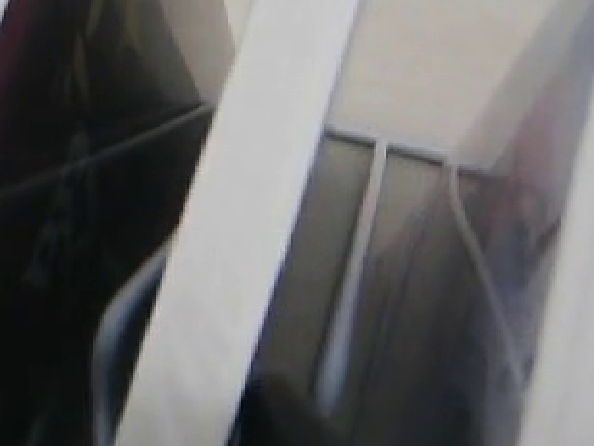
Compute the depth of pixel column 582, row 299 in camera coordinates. ~4.2 in
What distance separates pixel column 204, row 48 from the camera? ~9.0 in
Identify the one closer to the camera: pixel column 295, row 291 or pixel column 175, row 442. pixel column 175, row 442
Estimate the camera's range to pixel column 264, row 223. ~4.3 in
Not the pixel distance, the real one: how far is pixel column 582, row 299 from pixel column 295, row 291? ~8.8 in
